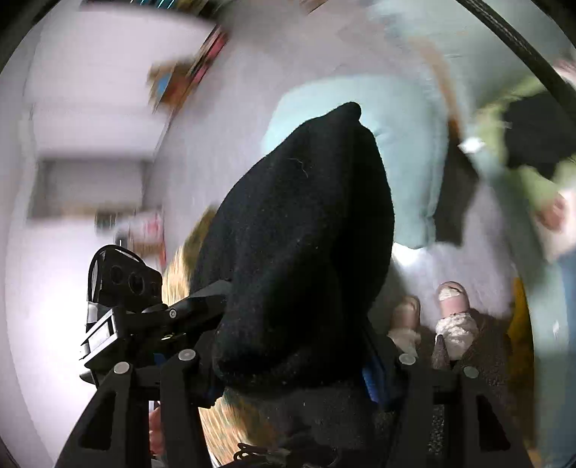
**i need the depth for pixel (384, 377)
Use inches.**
2.5

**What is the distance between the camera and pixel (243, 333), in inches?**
2.9

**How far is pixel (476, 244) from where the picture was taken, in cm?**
49.8

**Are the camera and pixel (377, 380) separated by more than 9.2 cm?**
No.

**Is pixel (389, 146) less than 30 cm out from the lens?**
No.

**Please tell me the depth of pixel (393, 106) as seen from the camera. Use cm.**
46.9

